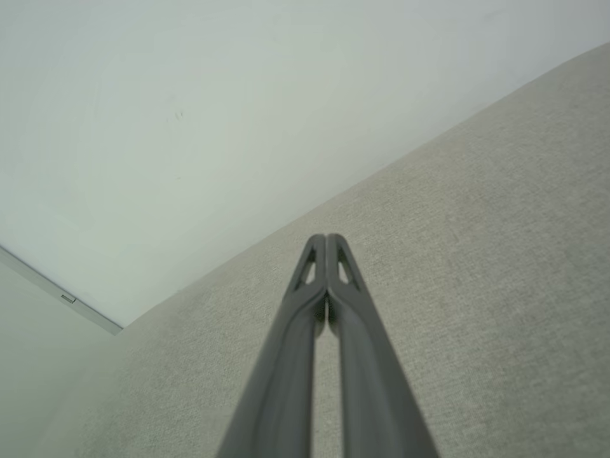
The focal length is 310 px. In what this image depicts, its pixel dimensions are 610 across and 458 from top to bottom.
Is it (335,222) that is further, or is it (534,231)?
(335,222)

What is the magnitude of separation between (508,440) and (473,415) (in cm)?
1.9

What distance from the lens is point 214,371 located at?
333mm

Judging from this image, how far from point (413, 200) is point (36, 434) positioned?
3.274ft

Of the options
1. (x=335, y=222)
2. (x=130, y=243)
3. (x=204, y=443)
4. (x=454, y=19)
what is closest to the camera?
(x=204, y=443)

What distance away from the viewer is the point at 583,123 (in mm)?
264

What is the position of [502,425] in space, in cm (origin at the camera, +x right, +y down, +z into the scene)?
(10.3, 10.2, 15.5)

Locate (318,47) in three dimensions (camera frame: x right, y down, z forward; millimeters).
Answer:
(23, -316, 538)

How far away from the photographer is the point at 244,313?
1.242 feet

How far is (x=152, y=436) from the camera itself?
0.321m

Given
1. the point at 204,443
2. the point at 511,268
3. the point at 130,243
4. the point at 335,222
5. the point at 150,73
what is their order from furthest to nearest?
1. the point at 130,243
2. the point at 150,73
3. the point at 335,222
4. the point at 204,443
5. the point at 511,268

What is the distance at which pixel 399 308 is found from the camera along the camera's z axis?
24.1 cm

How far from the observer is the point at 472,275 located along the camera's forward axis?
0.729 feet

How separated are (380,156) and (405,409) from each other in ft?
2.028

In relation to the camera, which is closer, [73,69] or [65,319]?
[73,69]

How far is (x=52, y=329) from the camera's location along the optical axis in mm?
872

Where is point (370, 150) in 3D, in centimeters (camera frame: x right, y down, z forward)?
(13.2, -15.9, 62.5)

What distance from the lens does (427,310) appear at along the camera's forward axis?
0.224 m

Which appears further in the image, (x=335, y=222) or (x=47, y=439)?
(x=47, y=439)

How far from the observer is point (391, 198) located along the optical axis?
1.216ft

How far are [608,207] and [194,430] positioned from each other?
1.233 feet

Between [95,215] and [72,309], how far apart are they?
35.5cm

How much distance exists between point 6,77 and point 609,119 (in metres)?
0.962
